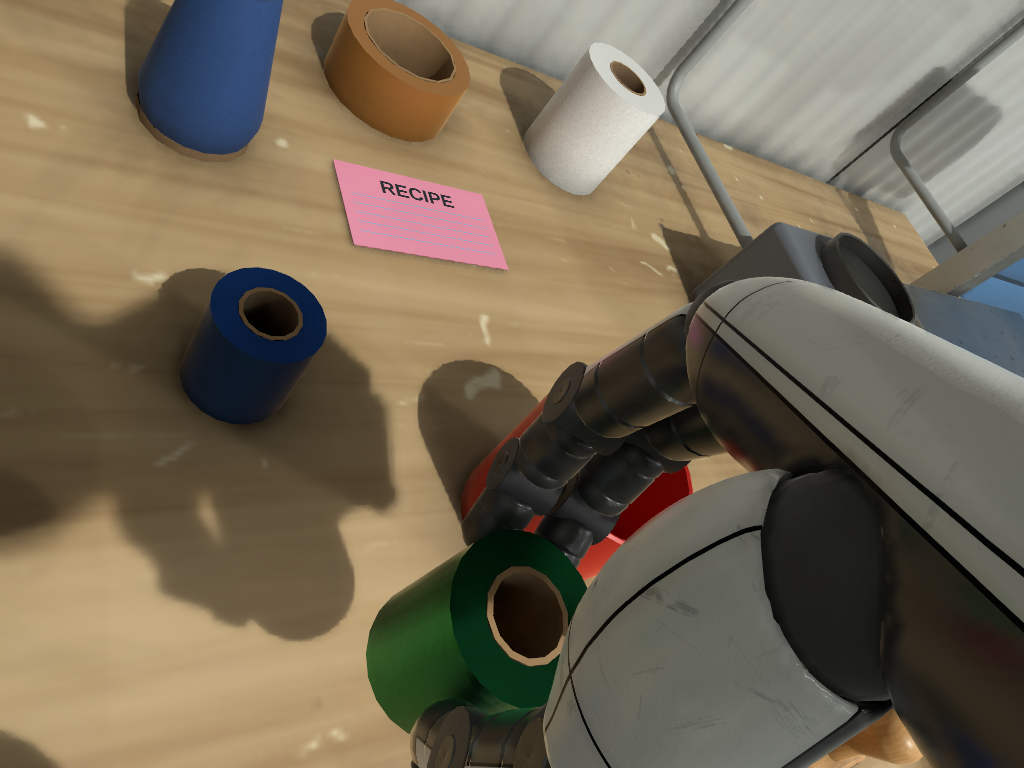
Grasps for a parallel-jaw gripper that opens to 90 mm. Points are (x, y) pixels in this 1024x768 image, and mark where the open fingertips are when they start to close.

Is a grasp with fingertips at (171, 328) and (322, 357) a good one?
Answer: Yes

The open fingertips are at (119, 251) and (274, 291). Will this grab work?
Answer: No

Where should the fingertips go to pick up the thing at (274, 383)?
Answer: [[176, 311], [321, 383]]

